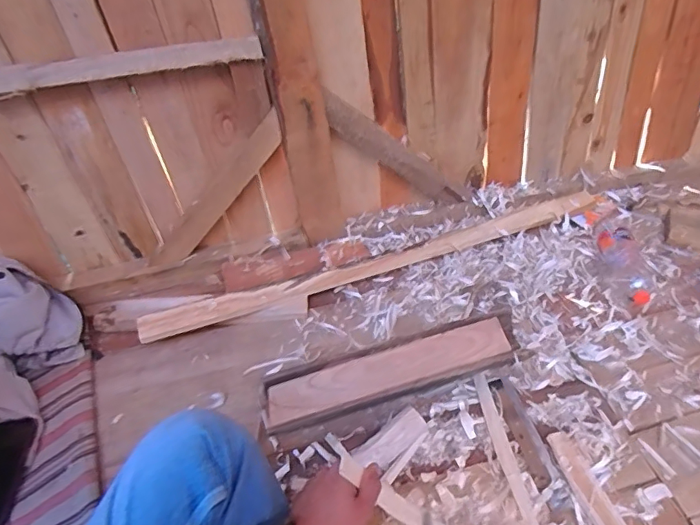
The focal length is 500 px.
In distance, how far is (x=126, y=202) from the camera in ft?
3.172

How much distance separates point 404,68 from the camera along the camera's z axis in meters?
0.924

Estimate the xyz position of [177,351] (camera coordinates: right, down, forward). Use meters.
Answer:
(-0.303, 0.155, 0.907)

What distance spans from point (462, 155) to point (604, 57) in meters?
0.350

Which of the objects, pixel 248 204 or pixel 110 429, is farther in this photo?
pixel 248 204

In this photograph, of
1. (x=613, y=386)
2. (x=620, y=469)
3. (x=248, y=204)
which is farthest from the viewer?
(x=248, y=204)

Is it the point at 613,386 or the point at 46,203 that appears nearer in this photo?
the point at 613,386

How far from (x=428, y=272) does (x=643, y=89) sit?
2.114 ft

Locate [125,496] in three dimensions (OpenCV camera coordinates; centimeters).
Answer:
(-21.0, 21.9, 49.4)

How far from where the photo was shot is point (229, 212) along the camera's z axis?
1020 mm

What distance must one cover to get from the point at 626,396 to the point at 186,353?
2.409 ft

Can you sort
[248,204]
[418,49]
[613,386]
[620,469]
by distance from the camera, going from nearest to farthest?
[620,469], [613,386], [418,49], [248,204]

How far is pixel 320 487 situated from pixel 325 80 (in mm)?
636

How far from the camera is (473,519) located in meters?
0.668

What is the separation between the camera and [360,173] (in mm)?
1030

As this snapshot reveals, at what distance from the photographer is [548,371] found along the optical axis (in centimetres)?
82.0

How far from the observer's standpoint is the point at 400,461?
0.724 metres

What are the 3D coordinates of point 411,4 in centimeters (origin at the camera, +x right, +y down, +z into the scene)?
(10.9, -45.5, 84.4)

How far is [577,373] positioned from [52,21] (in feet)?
3.285

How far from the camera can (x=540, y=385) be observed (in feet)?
2.631

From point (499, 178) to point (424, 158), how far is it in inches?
8.49

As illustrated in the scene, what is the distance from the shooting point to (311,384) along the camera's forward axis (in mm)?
775

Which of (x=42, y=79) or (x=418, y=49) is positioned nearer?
(x=42, y=79)
